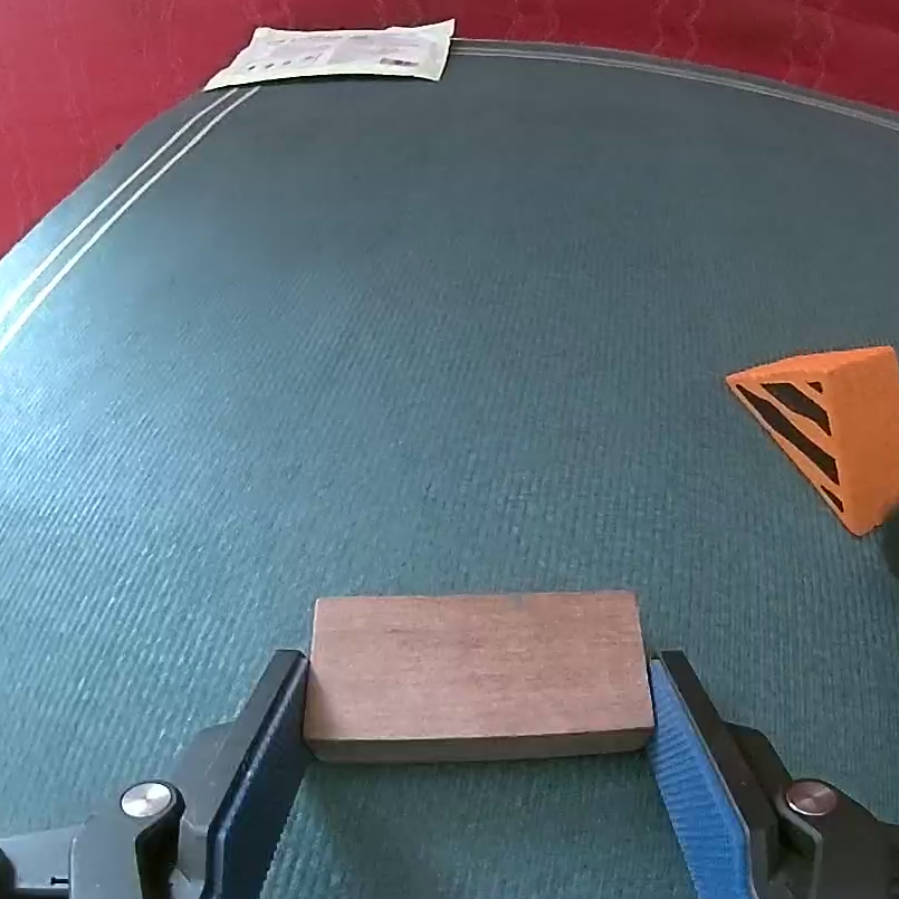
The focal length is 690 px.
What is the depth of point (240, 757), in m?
0.085
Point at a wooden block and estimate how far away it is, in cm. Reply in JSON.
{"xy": [539, 675], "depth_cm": 11.3}
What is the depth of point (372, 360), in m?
0.185
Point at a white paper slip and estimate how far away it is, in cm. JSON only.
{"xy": [279, 55], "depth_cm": 36.2}
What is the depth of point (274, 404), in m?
0.174
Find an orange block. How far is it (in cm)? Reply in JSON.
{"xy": [838, 412], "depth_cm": 14.6}
